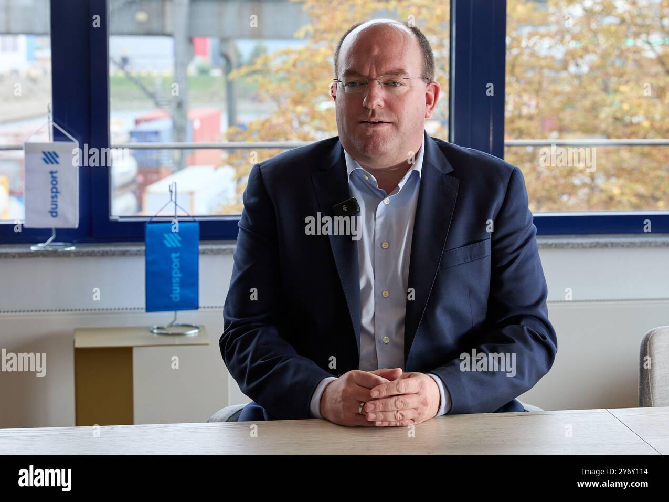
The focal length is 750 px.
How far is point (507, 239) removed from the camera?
1736 mm

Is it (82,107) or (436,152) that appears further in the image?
(82,107)

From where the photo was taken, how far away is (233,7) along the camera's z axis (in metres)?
2.90

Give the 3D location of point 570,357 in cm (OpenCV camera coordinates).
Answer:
(92, 42, 295)

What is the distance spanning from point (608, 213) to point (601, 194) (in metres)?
0.10

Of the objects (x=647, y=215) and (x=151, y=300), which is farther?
(x=647, y=215)

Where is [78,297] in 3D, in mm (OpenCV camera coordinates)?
(-931, 171, 2744)

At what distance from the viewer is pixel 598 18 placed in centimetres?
311

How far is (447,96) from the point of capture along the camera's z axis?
3013 mm

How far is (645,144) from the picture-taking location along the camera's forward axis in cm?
319

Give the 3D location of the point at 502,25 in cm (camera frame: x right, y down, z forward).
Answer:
(66, -89, 297)

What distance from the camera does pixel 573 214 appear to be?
10.1 ft

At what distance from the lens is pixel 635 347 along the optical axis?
2.98 m

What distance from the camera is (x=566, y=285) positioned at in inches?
116

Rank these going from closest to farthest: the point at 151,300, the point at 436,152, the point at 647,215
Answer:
the point at 436,152 < the point at 151,300 < the point at 647,215

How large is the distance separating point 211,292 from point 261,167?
1.08 m

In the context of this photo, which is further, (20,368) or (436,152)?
(20,368)

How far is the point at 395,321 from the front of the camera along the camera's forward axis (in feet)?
5.67

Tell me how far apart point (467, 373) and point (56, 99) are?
6.49ft

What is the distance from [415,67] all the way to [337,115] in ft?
0.70

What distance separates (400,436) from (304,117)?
6.41ft

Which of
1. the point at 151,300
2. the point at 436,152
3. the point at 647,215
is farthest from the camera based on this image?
the point at 647,215

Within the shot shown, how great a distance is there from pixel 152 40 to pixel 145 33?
0.12 feet
